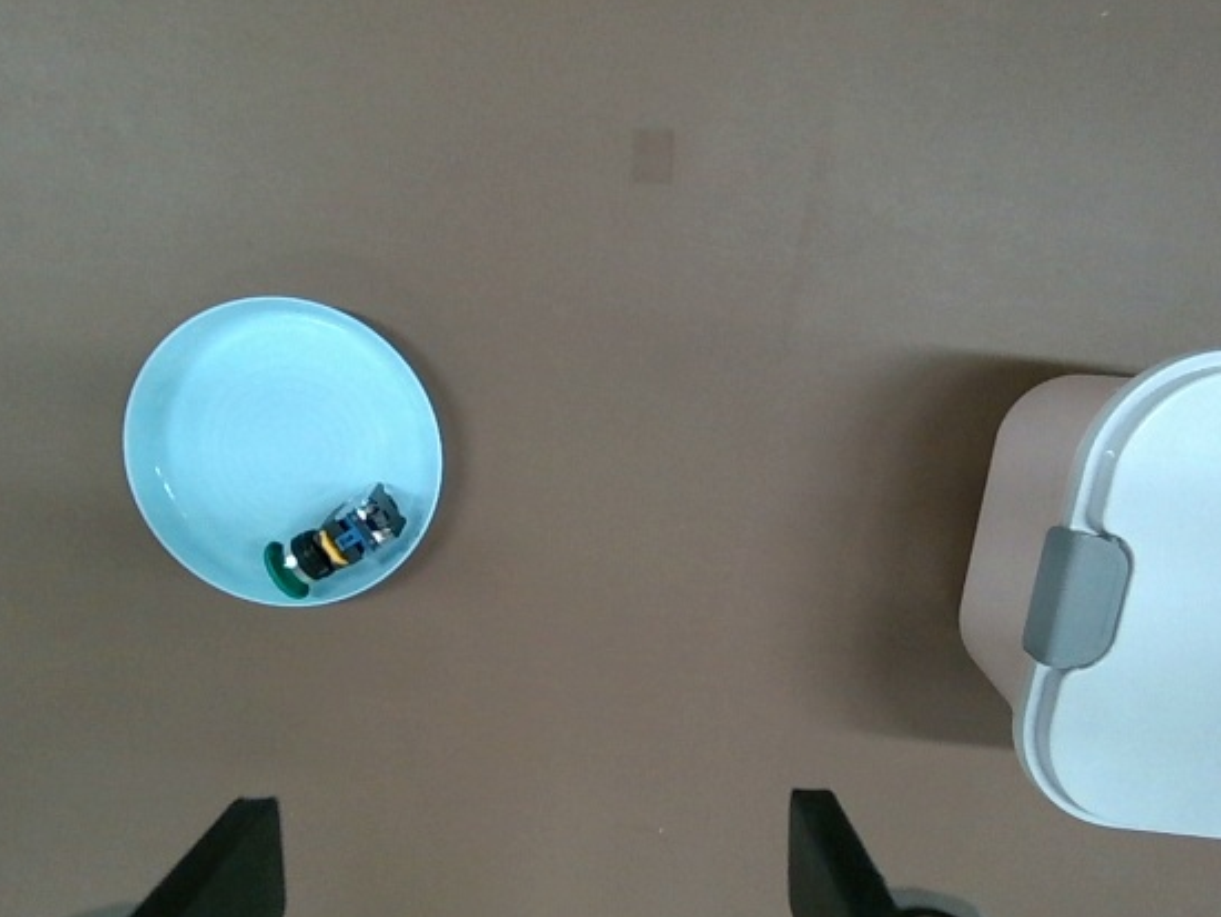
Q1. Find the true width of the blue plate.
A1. 185 millimetres

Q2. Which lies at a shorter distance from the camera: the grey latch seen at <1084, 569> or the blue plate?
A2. the grey latch

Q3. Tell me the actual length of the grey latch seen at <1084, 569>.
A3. 63 millimetres

